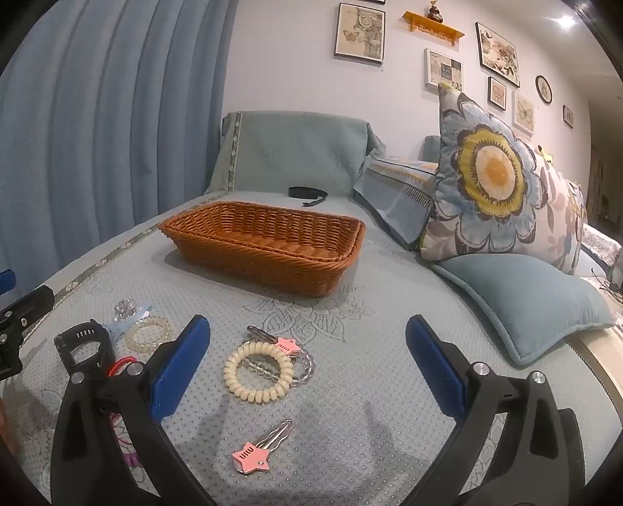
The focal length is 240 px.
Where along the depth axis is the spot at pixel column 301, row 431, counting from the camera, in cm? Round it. ~13 centimeters
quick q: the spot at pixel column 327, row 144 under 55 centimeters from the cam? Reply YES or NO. NO
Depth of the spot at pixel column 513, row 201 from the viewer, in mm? ~330 millimeters
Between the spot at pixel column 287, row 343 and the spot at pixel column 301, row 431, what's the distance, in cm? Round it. ~8 centimeters
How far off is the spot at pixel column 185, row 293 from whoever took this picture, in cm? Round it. ~27 centimeters
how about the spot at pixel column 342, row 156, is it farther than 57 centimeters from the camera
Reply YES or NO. YES
